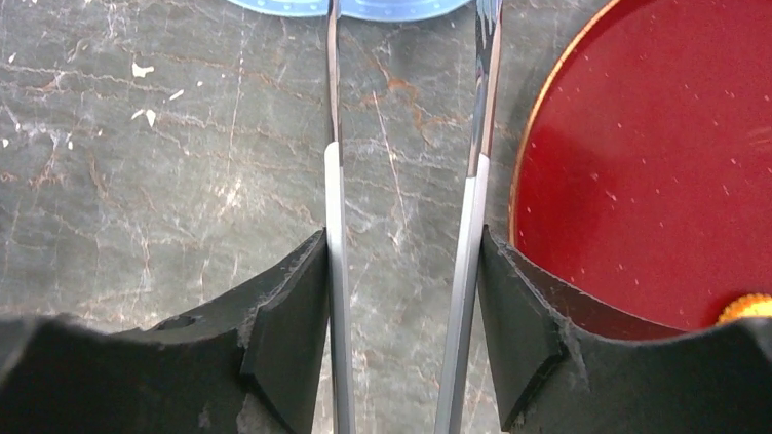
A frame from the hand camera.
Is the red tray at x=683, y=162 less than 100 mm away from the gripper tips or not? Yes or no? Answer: No
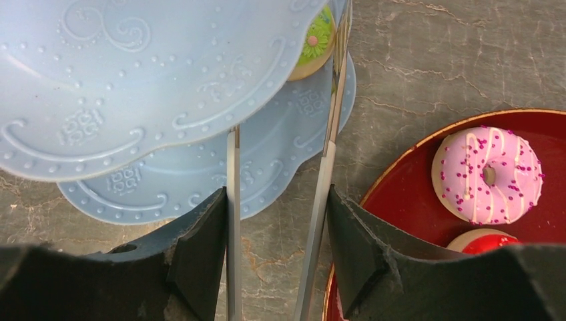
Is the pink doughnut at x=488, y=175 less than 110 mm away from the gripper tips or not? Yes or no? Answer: No
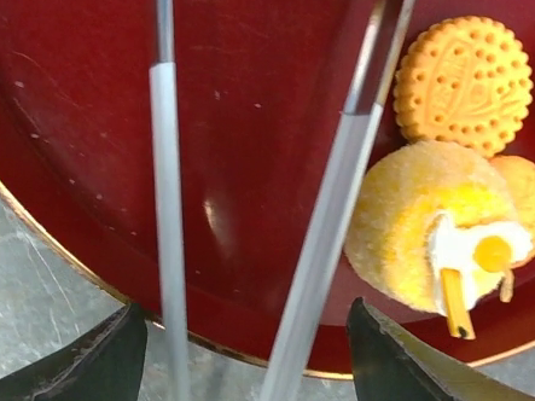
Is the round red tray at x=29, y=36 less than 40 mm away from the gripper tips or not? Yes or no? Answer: No
